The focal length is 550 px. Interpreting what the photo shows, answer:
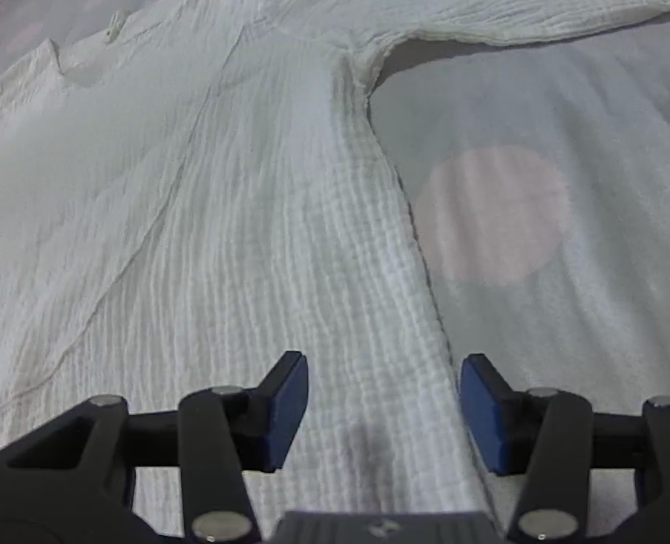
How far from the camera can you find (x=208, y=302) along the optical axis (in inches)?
9.74

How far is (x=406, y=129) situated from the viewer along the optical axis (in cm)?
27.3

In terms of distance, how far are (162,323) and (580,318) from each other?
18.1cm

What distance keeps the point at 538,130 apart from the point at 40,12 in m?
0.750

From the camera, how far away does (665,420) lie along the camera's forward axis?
77 millimetres

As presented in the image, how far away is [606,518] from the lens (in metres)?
0.133

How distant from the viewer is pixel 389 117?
28.2 cm

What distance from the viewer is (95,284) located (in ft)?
0.894

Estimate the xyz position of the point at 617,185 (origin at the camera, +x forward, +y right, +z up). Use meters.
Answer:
(0.214, 0.121, 0.036)

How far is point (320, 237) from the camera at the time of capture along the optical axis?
0.803 ft

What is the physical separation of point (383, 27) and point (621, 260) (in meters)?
0.189

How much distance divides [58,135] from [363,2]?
24.3cm

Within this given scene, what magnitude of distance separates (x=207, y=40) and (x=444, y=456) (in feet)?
1.058

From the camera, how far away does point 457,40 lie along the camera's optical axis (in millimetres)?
284

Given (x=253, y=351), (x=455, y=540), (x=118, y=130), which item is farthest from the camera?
(x=118, y=130)

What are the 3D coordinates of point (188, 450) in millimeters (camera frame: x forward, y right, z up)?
(78, -22, -27)

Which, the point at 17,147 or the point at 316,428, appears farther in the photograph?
the point at 17,147

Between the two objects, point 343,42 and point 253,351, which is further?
point 343,42

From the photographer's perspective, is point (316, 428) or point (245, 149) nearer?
point (316, 428)

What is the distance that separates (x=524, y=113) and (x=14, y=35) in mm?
747

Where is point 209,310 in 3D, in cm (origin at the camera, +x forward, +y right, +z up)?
(24.5, -5.7, -1.8)

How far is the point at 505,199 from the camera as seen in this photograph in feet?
0.757

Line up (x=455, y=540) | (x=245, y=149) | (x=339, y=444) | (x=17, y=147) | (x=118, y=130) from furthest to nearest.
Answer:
(x=17, y=147)
(x=118, y=130)
(x=245, y=149)
(x=339, y=444)
(x=455, y=540)
